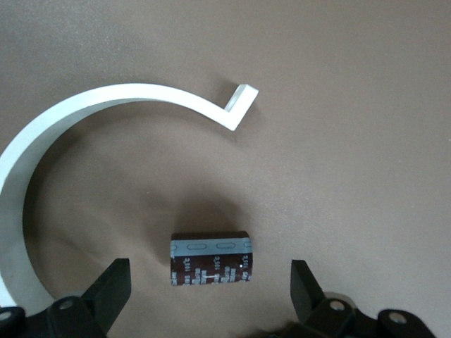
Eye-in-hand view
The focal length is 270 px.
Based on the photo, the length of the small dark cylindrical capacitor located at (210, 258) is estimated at 4 centimetres.
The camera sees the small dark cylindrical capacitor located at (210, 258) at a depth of 14 centimetres.
